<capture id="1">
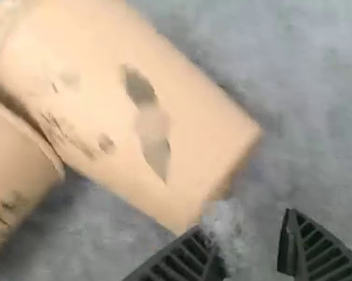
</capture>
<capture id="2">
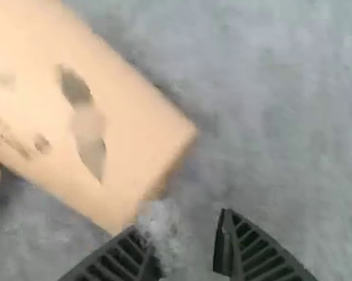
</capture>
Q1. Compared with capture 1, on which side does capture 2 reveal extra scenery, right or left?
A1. right

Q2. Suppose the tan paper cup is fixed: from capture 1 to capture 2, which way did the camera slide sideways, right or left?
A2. right

